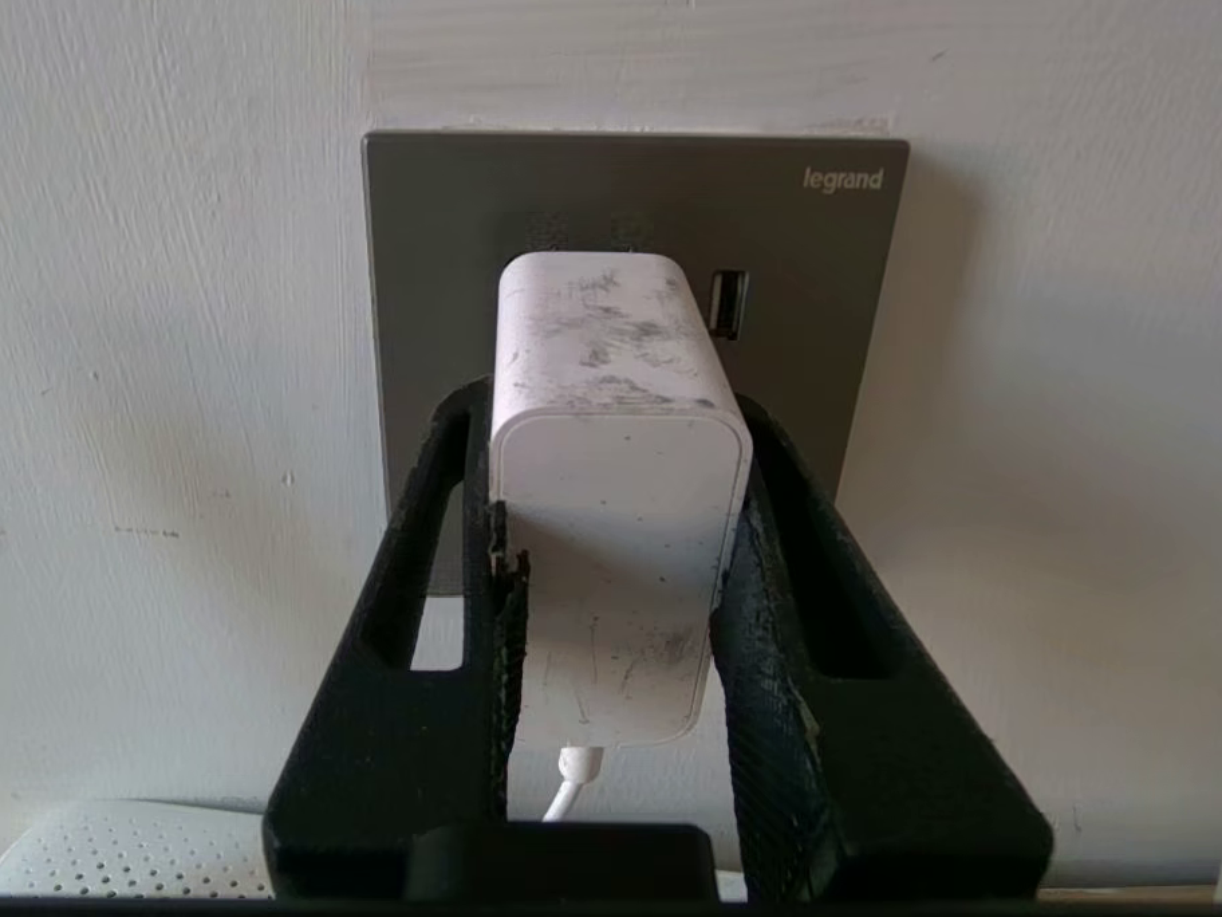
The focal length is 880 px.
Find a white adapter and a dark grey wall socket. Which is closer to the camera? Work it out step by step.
White adapter: at (619, 491), depth: about 10.3 cm
Dark grey wall socket: at (807, 304), depth: about 15.5 cm
Comparison: 10.3 < 15.5
Closer: white adapter
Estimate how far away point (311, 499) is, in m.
0.179
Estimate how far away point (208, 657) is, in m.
0.195
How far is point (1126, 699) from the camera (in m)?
0.203
